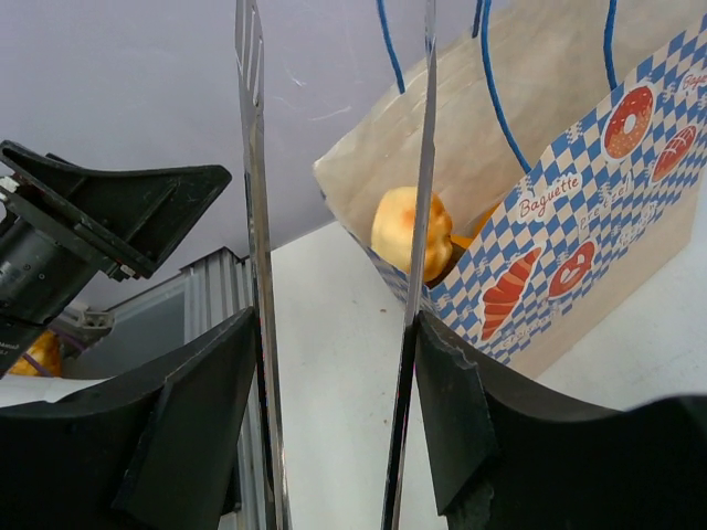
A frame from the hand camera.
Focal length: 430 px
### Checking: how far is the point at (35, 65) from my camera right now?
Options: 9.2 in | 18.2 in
18.2 in

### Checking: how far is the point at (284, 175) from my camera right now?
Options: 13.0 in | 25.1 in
25.1 in

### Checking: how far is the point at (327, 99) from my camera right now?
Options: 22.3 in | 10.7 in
22.3 in

